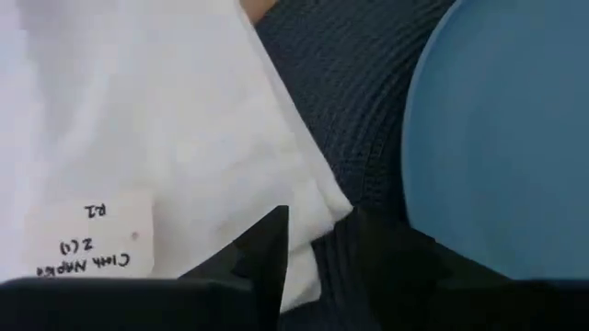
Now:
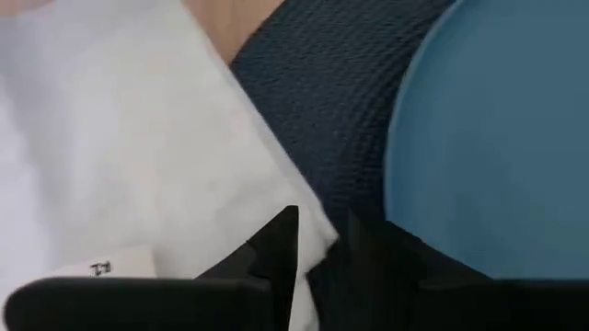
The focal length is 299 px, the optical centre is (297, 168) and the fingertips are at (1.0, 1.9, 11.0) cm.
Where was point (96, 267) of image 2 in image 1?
[89, 209]
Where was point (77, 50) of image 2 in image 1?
out of view
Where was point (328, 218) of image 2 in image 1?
[339, 187]
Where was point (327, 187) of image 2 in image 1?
[340, 156]
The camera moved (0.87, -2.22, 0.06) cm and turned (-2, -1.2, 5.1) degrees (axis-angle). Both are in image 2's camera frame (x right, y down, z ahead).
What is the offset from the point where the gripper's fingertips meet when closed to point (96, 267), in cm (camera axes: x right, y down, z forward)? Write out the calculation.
In image 1: (89, 209)
Lens distortion: small
With the camera's turn undone = (89, 209) rotated by (2, 1.2, -5.1) degrees = (103, 216)
Parallax in y = 216 - 267 = -51 px
Pixels from centre = 216 - 168 = 48 px
Depth = (focal length · move down - pixels from centre · move ahead) / parallax = (299 · (-2.22) - 48 · 0.06) / (-51) = (-663.78 - 2.88) / (-51) = -666.66 / (-51) = 13.1 cm
Right of the camera = (x - centre x) · depth / focal length = (96 - 297) · 13.1 / 299 = -8.8 cm
Down from the camera = (y - centre y) · depth / focal length = (267 - 168) · 13.1 / 299 = 4.3 cm
From the fingertips = (right, down, depth) - fingertips = (-8.8, 4.3, 13.1) - (1.0, 1.9, 11.0) = (-9.8, 2.4, 2.1) cm
Between the fingers? no
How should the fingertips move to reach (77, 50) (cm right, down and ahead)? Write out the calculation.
In image 1: out of view, so can't triangulate
Depth by eye ≈ 18.3 cm
Right of the camera ≈ -13.6 cm
Down from the camera ≈ -7.4 cm
From the fingertips = (right, down, depth) - fingertips = (-13.6, -7.4, 18.3) - (1.0, 1.9, 11.0) = (-14.6, -9.3, 7.3) cm
Between the fingers? no
